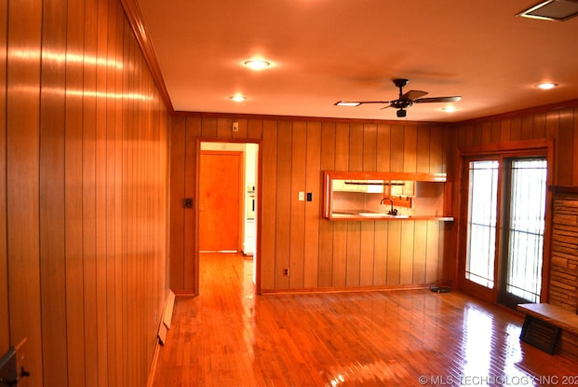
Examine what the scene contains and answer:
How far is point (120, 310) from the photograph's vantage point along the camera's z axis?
199 cm

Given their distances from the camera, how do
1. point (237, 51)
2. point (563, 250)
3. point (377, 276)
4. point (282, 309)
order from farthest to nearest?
1. point (377, 276)
2. point (282, 309)
3. point (563, 250)
4. point (237, 51)

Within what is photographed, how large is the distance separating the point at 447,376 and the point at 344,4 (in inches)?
114

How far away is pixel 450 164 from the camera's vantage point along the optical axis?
625 cm

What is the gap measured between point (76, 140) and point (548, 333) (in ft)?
14.2

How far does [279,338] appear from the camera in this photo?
4183 millimetres

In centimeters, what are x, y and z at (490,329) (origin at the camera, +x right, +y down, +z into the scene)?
(210, 142, 455)

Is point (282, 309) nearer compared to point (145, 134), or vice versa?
point (145, 134)

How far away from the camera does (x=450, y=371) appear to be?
351 centimetres

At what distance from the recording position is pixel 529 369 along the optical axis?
360cm

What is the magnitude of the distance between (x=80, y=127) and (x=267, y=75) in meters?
2.33

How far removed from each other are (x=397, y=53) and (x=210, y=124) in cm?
326

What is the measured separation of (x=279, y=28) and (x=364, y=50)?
25.9 inches

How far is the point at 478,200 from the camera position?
5.87 metres

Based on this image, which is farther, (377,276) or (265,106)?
(377,276)

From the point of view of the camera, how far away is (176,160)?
5534 mm

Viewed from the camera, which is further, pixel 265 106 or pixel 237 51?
pixel 265 106

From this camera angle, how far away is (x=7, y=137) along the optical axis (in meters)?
0.81

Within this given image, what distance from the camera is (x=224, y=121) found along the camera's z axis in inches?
221

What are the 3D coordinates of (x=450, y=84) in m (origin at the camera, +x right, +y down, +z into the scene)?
(1.37, -0.92, 3.69)

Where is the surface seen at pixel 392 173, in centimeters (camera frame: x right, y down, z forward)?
(142, -27, 596)

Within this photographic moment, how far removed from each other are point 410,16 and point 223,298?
13.9ft

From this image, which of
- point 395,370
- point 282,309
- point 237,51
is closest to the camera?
point 237,51
